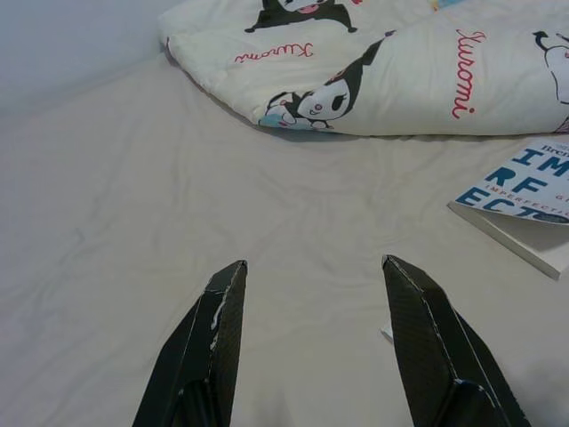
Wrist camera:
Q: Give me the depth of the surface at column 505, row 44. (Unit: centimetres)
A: 52
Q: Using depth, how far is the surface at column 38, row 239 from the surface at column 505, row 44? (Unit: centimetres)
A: 69
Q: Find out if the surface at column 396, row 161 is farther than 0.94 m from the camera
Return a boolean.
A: false
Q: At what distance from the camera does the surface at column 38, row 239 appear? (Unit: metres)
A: 0.47
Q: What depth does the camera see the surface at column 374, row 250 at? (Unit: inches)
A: 17
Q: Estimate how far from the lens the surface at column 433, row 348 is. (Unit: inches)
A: 3
